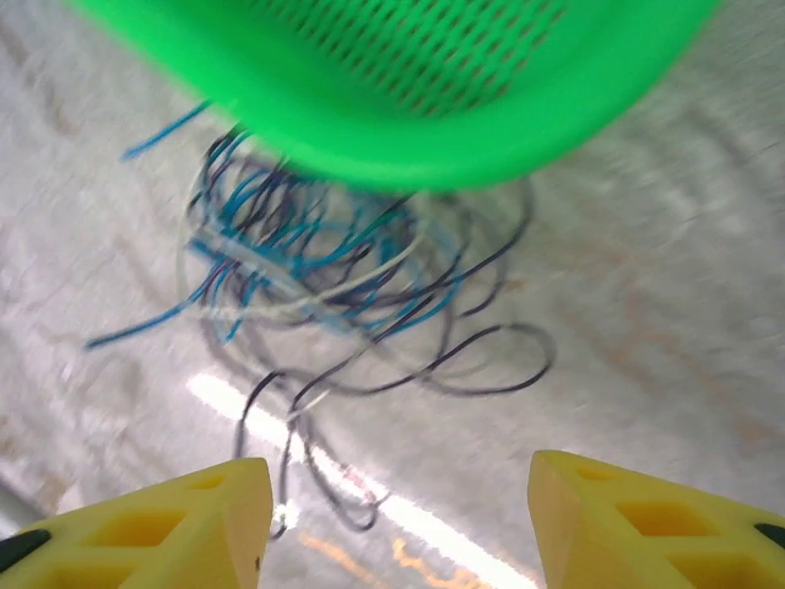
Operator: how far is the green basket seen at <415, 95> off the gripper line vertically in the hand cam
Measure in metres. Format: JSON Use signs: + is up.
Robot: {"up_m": 0.062}
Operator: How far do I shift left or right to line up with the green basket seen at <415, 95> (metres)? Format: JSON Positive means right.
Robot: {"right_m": 0.008}
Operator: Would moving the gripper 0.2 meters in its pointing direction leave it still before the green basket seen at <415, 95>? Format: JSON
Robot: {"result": false}
